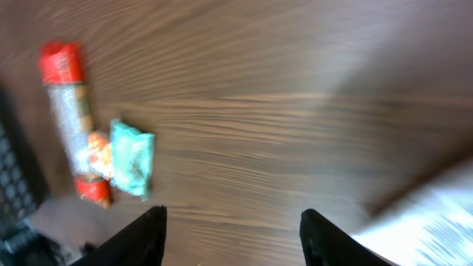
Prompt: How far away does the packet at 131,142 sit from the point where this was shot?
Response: 0.359 m

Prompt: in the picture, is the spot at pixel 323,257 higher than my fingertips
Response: no

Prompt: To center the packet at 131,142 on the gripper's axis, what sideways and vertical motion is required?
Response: left: 0.155 m and down: 0.093 m

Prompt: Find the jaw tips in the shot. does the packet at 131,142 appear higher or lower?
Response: higher

